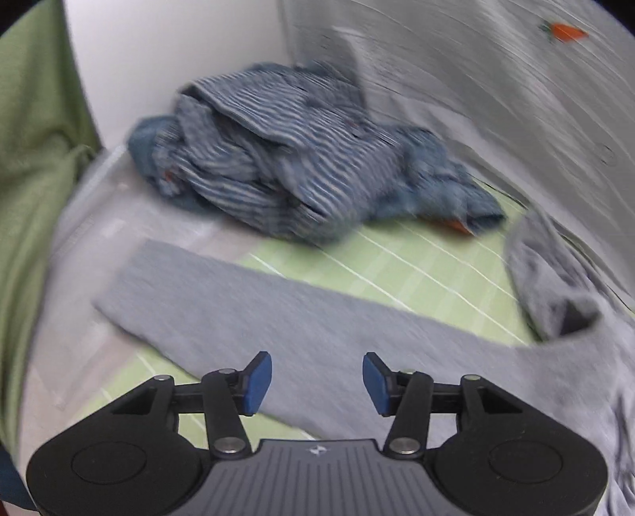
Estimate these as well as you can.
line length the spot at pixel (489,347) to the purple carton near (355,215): not in this picture
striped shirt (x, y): (270,158)
